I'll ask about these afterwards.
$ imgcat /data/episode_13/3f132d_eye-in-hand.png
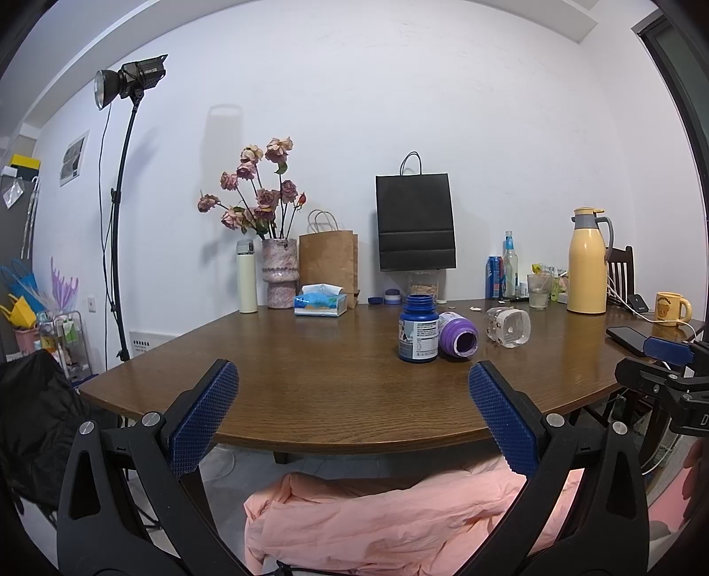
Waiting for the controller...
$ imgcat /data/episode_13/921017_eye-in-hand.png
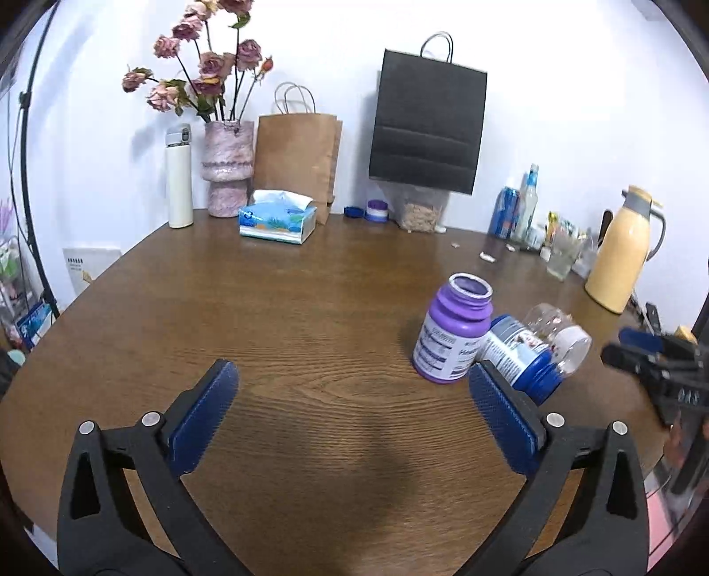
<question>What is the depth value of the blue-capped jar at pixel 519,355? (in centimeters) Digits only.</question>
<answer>21.1</answer>
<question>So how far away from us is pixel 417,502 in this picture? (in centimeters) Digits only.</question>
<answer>13.7</answer>
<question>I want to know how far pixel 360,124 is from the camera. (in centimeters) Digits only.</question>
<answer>60.0</answer>
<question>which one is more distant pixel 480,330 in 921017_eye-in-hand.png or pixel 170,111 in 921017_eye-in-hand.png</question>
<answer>pixel 170,111 in 921017_eye-in-hand.png</answer>
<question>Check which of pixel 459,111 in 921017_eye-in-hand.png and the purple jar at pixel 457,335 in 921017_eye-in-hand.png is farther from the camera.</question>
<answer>pixel 459,111 in 921017_eye-in-hand.png</answer>
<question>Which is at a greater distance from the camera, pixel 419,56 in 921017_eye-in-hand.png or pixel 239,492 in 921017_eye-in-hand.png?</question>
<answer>pixel 419,56 in 921017_eye-in-hand.png</answer>
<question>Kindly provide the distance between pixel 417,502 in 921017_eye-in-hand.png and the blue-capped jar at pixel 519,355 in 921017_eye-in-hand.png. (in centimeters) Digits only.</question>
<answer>15.6</answer>
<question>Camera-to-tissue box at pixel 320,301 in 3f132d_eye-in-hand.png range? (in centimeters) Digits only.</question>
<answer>74.1</answer>
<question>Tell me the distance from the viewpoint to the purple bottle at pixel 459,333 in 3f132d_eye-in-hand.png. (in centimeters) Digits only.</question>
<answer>36.5</answer>
